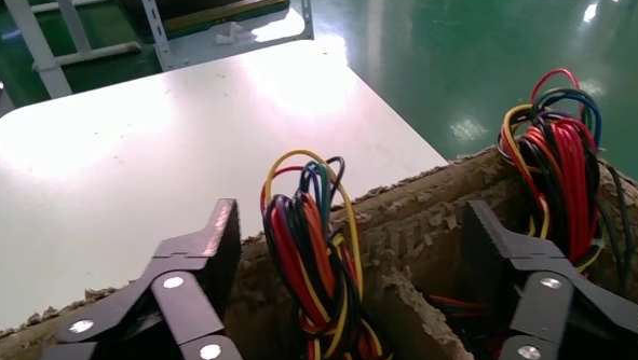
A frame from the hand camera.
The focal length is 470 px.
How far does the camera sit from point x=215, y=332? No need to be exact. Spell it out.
nine centimetres
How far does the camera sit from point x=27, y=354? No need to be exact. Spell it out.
fifteen centimetres
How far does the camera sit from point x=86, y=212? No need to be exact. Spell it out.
sixty-one centimetres
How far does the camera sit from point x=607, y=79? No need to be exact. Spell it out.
two hundred fourteen centimetres
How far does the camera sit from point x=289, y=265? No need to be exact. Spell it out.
fifteen centimetres
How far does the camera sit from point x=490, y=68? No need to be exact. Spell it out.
two hundred twenty-five centimetres
